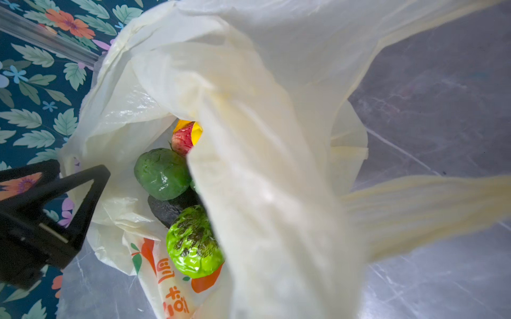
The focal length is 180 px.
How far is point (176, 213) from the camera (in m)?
0.211
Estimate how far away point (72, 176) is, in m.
0.198
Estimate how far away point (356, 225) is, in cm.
17.4
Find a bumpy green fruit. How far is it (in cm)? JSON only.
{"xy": [162, 174], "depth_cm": 19.9}
